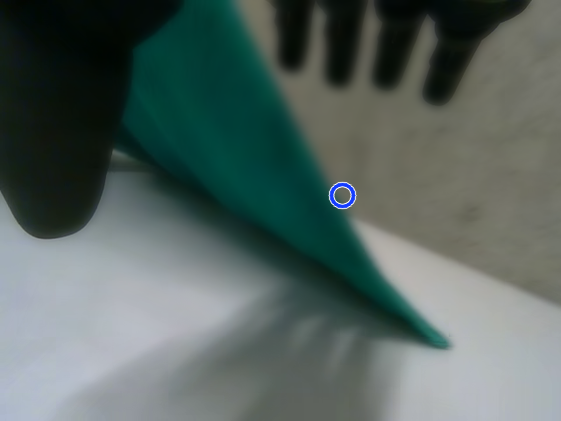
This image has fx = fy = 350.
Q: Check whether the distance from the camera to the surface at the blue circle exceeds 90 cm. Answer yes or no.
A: No.
